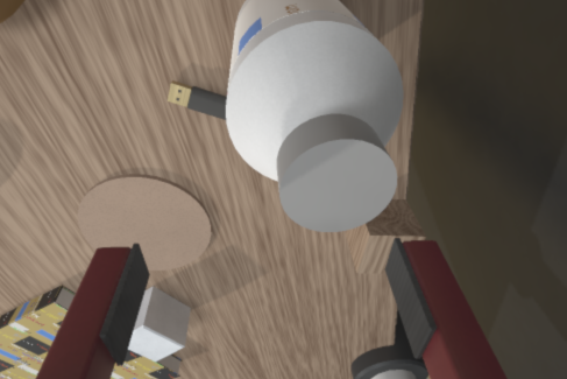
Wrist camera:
[INFO] the book located at (25, 348) depth estimate (centimetres): 35
[INFO] the coaster located at (146, 219) depth estimate (centimetres): 27
[INFO] the cube located at (381, 236) depth estimate (centimetres): 24
[INFO] pixel (182, 363) depth estimate (centimetres): 42
[INFO] the bottle located at (314, 96) depth estimate (centimetres): 10
[INFO] the USB stick located at (198, 99) depth estimate (centimetres): 21
[INFO] lateral correction for pixel (182, 363): left
